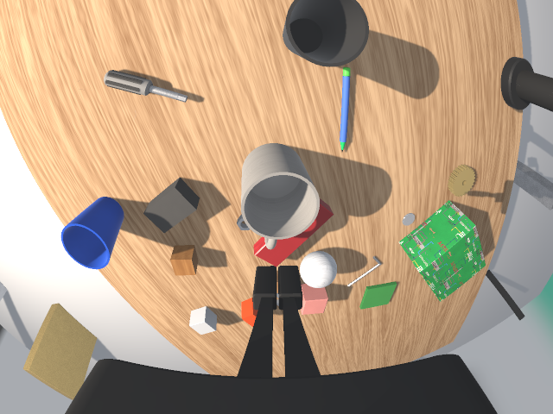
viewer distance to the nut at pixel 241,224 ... 36 centimeters
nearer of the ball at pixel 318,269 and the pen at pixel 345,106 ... The pen
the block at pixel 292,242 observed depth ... 36 centimeters
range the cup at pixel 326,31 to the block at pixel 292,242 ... 27 centimeters
